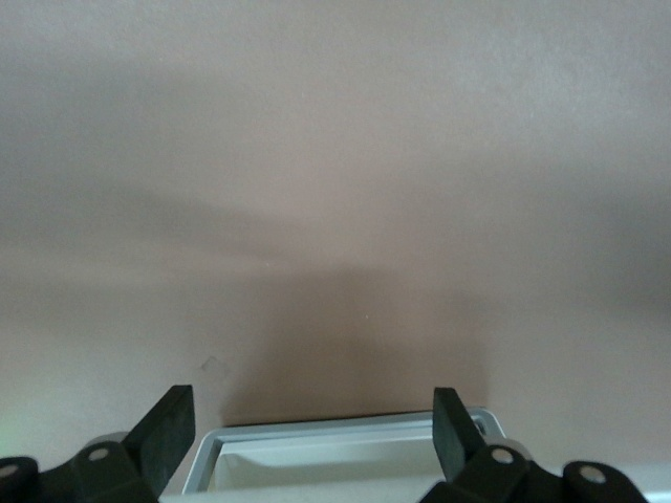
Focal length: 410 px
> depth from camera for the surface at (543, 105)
It's about 0.287 metres away.
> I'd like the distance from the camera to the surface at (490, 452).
Its depth is about 0.107 metres.
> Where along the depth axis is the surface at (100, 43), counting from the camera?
Looks like 0.276 metres.
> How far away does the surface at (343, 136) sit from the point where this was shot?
Depth: 0.298 metres.
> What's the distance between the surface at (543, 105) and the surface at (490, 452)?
The distance is about 0.262 metres.
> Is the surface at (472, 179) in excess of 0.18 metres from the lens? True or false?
true
